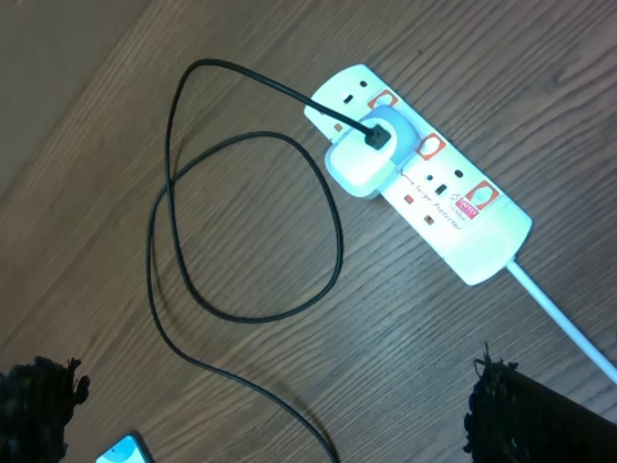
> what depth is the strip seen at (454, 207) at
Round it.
Looks like 32 centimetres.
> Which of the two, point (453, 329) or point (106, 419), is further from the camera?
Point (106, 419), I'd say.
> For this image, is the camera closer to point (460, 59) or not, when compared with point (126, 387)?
yep
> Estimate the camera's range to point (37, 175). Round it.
Depth: 53 centimetres.
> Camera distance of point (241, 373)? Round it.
Its depth is about 41 centimetres.
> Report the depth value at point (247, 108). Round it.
42 centimetres, roughly.
